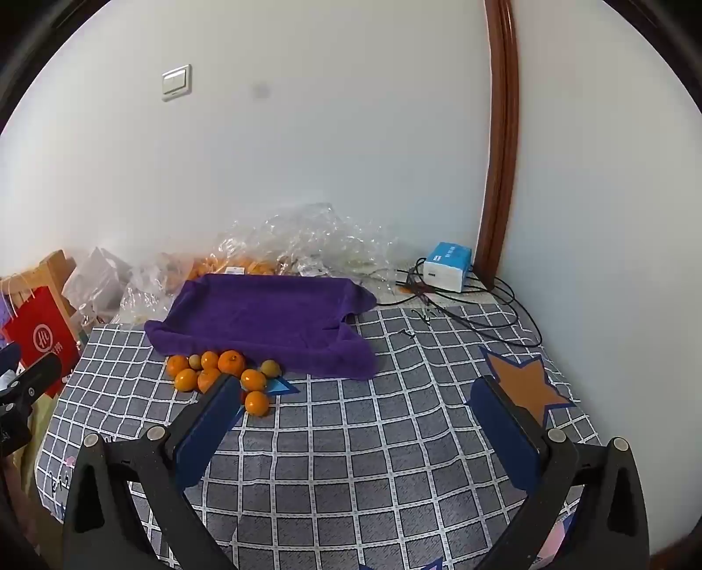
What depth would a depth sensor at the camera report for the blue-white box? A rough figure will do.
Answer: The blue-white box sits about 55 cm away.
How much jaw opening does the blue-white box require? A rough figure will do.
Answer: Something like 9 cm.
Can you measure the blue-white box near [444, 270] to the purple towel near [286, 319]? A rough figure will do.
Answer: Roughly 34 cm.
